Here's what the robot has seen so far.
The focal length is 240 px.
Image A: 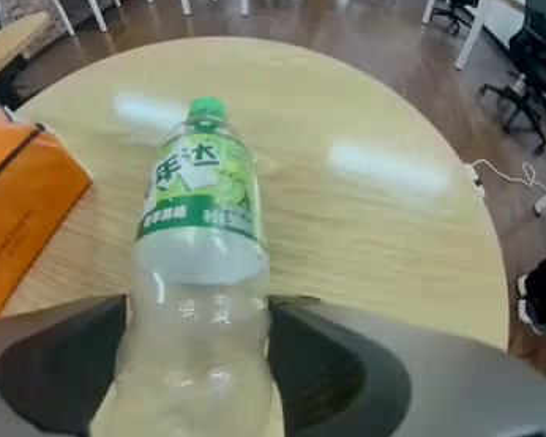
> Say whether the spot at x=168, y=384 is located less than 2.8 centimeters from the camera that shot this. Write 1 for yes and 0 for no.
0
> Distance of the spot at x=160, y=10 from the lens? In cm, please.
About 204.7 centimeters.
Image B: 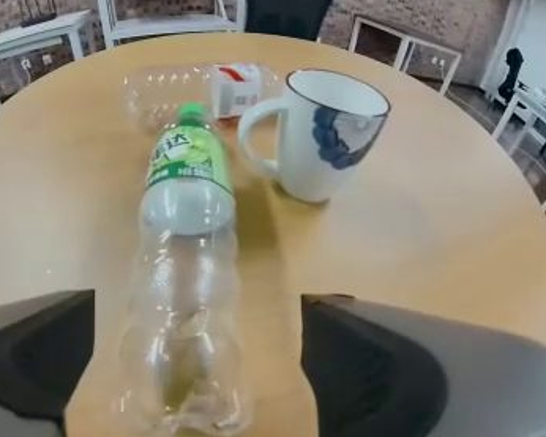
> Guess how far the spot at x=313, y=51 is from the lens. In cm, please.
About 56.6 centimeters.
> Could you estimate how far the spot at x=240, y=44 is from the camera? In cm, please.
About 52.2 centimeters.
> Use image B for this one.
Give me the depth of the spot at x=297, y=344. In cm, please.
About 14.5 centimeters.
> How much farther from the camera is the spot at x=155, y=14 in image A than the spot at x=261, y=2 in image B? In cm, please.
94.7 centimeters.
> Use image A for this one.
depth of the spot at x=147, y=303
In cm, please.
About 7.9 centimeters.
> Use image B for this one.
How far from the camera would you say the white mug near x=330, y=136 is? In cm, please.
About 15.1 centimeters.
